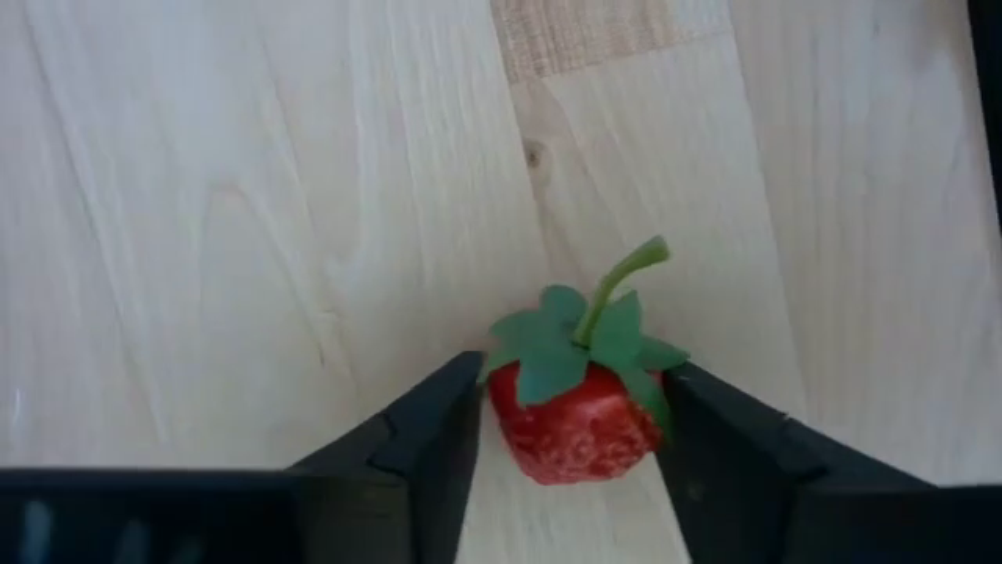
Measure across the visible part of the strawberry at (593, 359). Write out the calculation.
True size: about 3.5 cm
Edges: (559, 285), (639, 460)
Apparent size = sqrt((639 - 559)^2 + (460 - 285)^2) = 192 px
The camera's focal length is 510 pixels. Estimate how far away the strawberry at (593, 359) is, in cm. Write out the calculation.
Depth = focal length * true size / apparent size = 510 * 3.5 / 192 = 9.3 cm
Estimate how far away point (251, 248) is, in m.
0.102
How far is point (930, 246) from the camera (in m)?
0.100
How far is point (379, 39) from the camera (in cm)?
9.7
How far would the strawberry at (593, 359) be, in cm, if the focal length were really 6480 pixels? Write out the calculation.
Depth = focal length * true size / apparent size = 6480 * 3.5 / 192 = 118.1 cm
